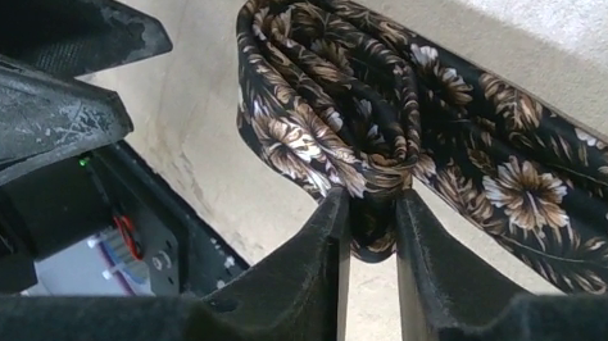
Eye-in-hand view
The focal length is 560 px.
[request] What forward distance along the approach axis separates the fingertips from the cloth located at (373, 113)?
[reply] About 2.3 cm.
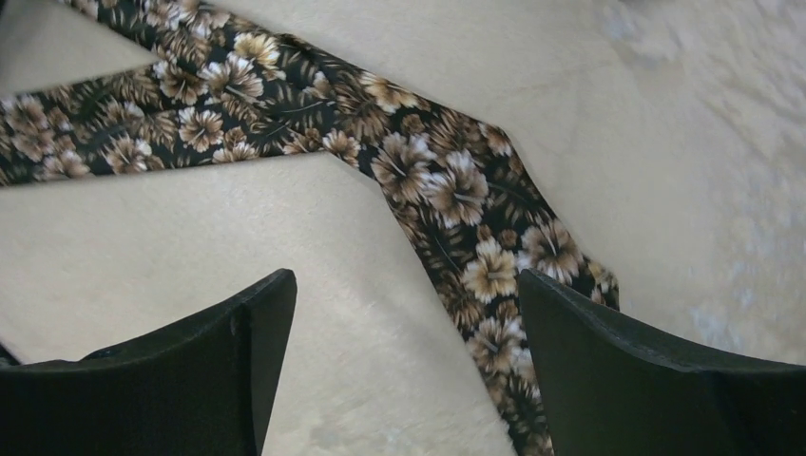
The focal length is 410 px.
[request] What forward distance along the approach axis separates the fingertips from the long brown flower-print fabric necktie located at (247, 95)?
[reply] About 9.2 cm.
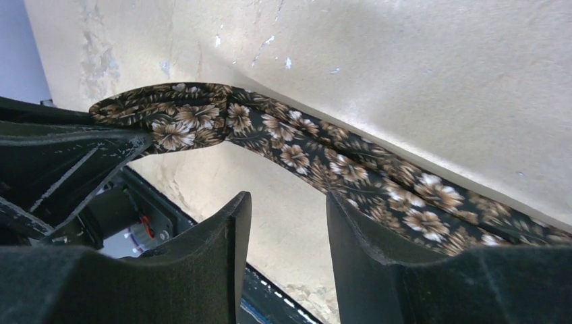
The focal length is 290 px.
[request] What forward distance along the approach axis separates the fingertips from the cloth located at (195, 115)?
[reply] About 8.1 cm.
